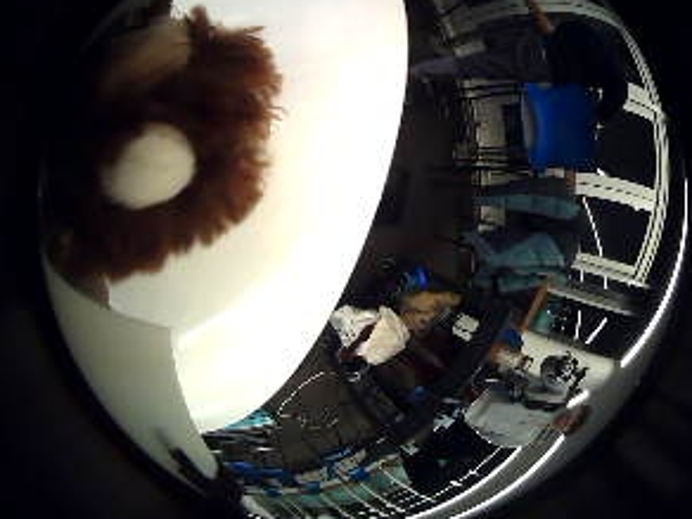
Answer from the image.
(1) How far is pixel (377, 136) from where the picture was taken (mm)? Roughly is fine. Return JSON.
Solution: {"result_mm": 112}
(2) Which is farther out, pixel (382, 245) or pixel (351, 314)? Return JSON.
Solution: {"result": "pixel (382, 245)"}
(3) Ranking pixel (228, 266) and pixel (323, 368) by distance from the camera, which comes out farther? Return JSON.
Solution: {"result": "pixel (323, 368)"}
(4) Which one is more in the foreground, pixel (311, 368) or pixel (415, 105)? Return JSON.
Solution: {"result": "pixel (415, 105)"}
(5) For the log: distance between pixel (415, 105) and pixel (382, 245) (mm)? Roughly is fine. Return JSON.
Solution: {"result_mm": 1066}
